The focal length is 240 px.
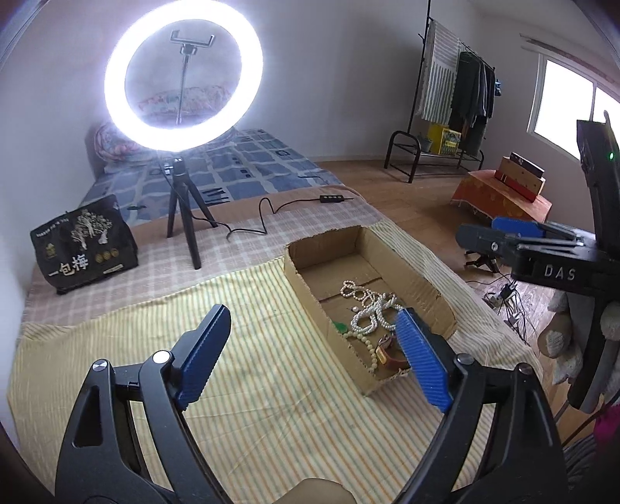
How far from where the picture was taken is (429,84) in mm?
1429

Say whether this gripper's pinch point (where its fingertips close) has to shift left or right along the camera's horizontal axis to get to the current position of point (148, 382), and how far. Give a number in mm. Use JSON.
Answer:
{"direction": "left", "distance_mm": 52}

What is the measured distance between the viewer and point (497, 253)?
121 millimetres

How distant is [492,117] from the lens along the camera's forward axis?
6.388 feet

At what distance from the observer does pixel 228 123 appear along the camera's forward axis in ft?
1.13

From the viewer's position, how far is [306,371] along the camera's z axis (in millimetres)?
282

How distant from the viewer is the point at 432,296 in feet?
1.12

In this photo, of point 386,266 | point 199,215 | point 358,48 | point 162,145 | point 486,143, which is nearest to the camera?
point 162,145

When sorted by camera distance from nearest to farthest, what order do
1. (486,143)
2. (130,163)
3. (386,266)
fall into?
(386,266)
(130,163)
(486,143)

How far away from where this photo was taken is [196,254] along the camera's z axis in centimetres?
41.7

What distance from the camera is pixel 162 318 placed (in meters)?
0.31

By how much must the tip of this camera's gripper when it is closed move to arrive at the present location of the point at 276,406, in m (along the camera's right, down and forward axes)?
(-0.041, 0.162, 0.109)

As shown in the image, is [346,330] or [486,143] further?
[486,143]

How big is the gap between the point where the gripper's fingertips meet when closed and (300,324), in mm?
226

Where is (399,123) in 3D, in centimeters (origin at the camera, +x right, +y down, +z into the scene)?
(87.6, -120.4, 203.1)

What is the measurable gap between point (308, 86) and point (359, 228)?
1530mm

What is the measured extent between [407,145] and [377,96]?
0.53 metres

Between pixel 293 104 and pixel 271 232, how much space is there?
1.41m

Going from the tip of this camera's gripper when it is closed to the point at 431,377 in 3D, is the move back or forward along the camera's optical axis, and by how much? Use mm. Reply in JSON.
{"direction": "back", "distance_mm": 59}

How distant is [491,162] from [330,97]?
2.21 m

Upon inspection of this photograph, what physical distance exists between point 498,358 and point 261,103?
5.782ft

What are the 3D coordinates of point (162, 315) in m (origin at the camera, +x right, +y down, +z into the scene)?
(-0.234, 0.111, 0.315)

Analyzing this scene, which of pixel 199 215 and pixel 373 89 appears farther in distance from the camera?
pixel 373 89

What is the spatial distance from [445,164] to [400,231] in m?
2.57

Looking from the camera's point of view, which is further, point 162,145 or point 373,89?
point 373,89

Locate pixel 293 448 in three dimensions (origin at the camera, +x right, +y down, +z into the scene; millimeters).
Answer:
(-20, 232, 198)

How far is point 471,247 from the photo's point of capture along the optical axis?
5.65 inches
